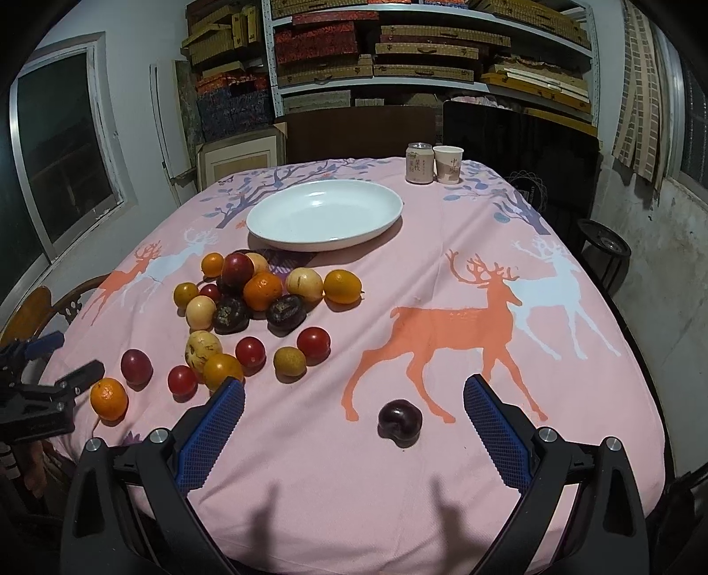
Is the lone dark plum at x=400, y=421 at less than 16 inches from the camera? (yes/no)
Yes

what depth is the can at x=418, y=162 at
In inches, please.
It's roughly 21.1 inches from the lens.

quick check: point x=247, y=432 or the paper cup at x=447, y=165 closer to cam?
Point x=247, y=432 is nearer.

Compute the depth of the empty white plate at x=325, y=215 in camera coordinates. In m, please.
About 0.458 metres from the camera.

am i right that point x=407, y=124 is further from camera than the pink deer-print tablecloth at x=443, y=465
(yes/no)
Yes

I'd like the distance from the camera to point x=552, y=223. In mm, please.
Close to 1268 millimetres.

